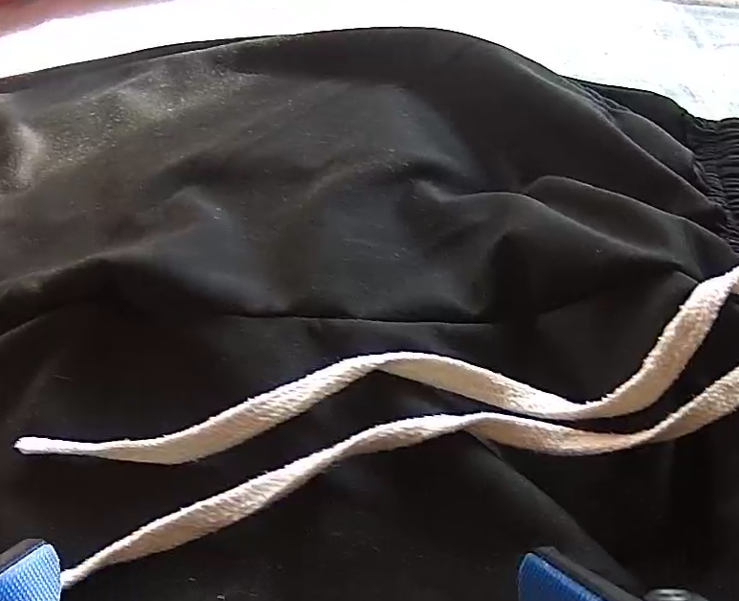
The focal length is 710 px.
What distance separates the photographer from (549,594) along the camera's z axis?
4.48 inches

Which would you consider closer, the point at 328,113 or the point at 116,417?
the point at 116,417

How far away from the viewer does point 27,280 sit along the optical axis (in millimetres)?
245

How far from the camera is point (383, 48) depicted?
36.4 centimetres

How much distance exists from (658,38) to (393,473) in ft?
1.191

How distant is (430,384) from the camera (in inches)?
8.14

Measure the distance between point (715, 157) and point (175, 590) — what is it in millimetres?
268

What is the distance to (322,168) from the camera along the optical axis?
0.295 m

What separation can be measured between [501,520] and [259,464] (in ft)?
0.227

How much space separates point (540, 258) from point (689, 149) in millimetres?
120

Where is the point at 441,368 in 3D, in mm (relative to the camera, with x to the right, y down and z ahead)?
(21, 19, 205)

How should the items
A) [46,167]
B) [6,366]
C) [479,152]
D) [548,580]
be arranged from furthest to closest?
[46,167], [479,152], [6,366], [548,580]

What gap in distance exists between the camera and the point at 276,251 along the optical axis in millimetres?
255

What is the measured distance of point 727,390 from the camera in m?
0.179

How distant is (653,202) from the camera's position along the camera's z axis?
0.251 m

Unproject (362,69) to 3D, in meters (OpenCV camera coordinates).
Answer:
(-0.002, -0.121, 0.362)

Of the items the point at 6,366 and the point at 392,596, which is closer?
the point at 392,596

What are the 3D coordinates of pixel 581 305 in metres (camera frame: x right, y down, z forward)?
(0.066, 0.000, 0.217)

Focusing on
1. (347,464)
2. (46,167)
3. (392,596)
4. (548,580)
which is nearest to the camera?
(548,580)

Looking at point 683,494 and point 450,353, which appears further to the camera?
point 450,353

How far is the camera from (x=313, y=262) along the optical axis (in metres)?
0.247

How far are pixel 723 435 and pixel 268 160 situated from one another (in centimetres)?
21.3

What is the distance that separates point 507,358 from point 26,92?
37.4 cm
